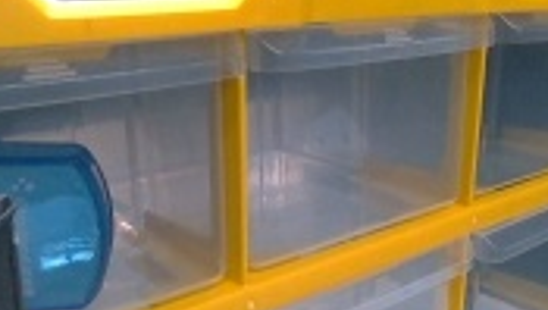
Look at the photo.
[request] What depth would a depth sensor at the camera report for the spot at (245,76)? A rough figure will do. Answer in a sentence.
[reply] The image puts the spot at (245,76) at a depth of 0.20 m.
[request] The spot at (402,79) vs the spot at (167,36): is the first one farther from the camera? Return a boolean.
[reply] true
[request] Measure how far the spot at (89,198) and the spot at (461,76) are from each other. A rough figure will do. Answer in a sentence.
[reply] The distance from the spot at (89,198) to the spot at (461,76) is 0.16 m.
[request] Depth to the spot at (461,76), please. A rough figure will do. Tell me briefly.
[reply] The depth of the spot at (461,76) is 0.28 m.
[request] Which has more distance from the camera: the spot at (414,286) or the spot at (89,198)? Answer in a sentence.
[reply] In this photo, of the spot at (89,198) and the spot at (414,286), the more distant one is the spot at (414,286).
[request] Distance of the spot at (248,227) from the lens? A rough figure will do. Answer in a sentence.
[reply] In this image, the depth of the spot at (248,227) is roughly 0.22 m.
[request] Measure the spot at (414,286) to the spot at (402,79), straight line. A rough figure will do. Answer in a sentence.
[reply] A string stretched from the spot at (414,286) to the spot at (402,79) would measure 0.08 m.
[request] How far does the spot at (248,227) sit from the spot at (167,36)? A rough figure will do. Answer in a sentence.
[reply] Between the spot at (167,36) and the spot at (248,227), the distance is 0.07 m.
